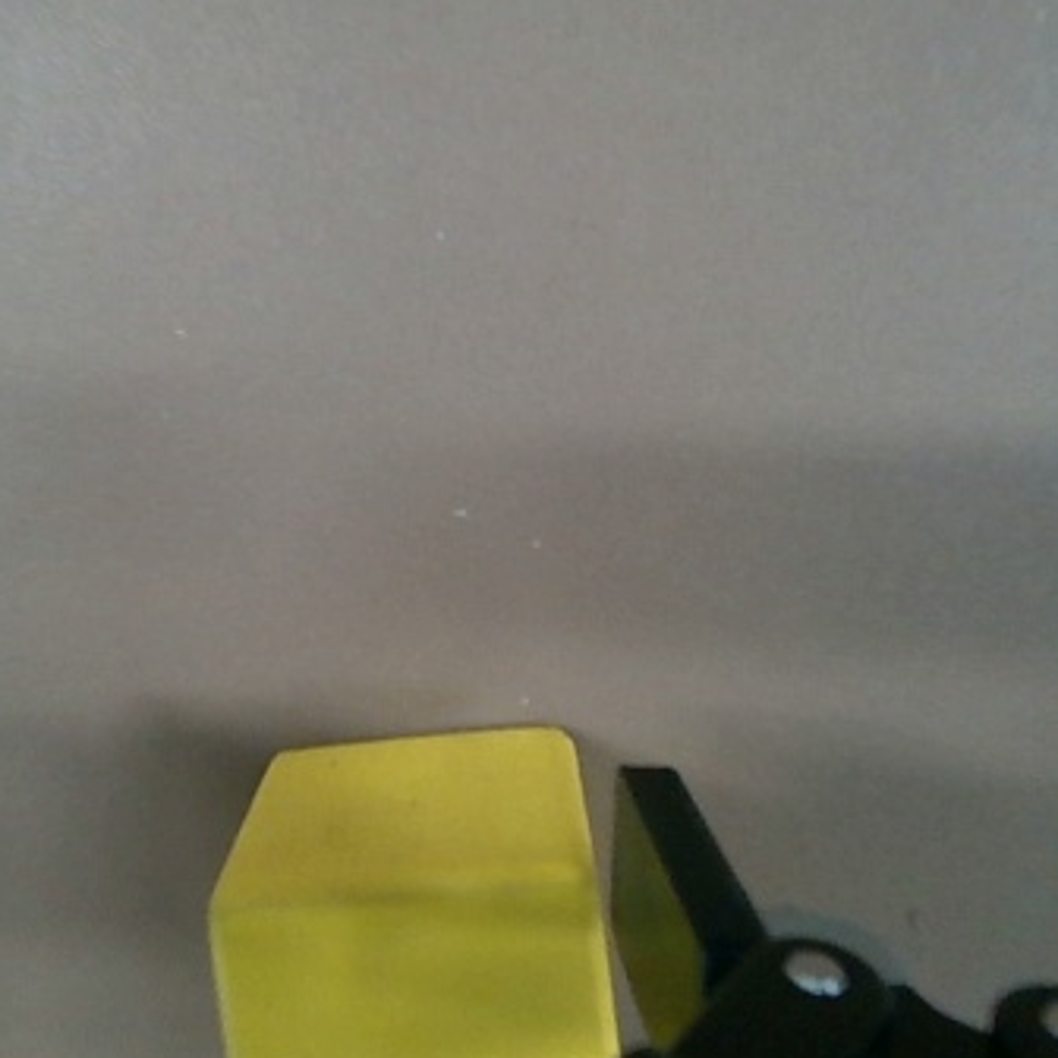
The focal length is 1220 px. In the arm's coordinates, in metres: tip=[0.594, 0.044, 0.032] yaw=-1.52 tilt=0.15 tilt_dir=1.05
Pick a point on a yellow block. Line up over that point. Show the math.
Yellow block: at (423, 898)
Spot straight below the gripper: (307, 709)
Gap right in the picture ~ 0.022 m
Gap up in the picture ~ -0.005 m
Picture right, in the arm's axes = (cos(yaw), sin(yaw)) = (cos(-1.52), sin(-1.52)) = (0.051, -0.999)
Picture up, in the arm's axes = (-sin(yaw), cos(yaw)) = (0.999, 0.051)
Move = gap right * picture right + gap up * picture up = 0.022 * (0.051, -0.999) + (-0.005) * (0.999, 0.051) = (-0.004, -0.022) m
Target = tip + move = (0.594, 0.044) + (-0.004, -0.022) = (0.590, 0.022) m
Distance to move = sqrt((-0.004)**2 + (-0.022)**2) = 0.022 m
Already lined up (within 0.02 m)? 0.022 >= 0.02, so no
